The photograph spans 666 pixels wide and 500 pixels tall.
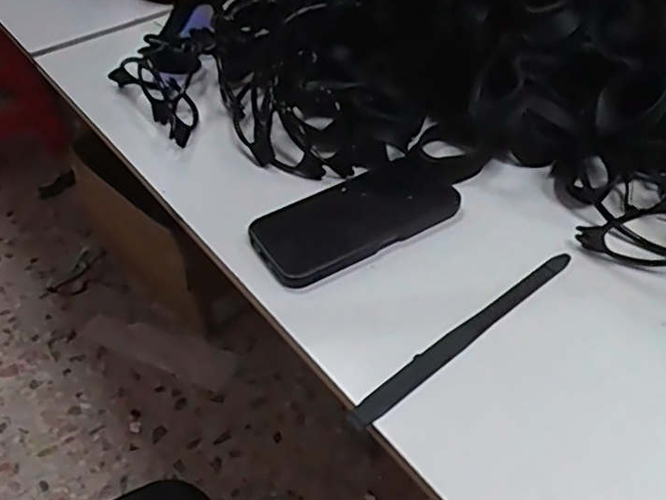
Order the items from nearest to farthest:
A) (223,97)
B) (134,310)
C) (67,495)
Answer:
(223,97) < (67,495) < (134,310)

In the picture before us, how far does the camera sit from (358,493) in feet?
3.719

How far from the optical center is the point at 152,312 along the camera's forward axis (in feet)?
4.688

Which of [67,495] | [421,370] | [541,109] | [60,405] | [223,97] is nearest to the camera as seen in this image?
[421,370]

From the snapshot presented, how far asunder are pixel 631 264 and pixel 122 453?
3.396 feet

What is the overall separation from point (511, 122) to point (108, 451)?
3.336 feet

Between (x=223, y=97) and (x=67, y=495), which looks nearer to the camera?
(x=223, y=97)

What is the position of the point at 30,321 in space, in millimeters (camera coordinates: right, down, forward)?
(-704, 165, 1463)

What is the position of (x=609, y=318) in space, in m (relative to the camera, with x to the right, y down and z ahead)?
(0.192, 0.047, 0.436)

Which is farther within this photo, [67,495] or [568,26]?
[67,495]

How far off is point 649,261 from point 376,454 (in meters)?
0.830

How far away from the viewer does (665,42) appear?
0.506 meters

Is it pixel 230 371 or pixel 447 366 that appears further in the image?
pixel 230 371

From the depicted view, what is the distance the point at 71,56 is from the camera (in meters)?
0.814

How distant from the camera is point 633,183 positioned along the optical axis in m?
0.527

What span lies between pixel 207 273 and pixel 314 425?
0.368m

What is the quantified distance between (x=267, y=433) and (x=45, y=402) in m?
0.469

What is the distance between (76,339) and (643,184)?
1.247 meters

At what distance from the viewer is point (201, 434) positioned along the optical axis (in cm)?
122.4

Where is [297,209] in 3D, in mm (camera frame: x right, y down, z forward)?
(-30, -34, 525)

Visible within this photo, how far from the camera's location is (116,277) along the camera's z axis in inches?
58.78

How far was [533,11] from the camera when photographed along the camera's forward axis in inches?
21.47

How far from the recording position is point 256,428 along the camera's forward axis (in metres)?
1.235
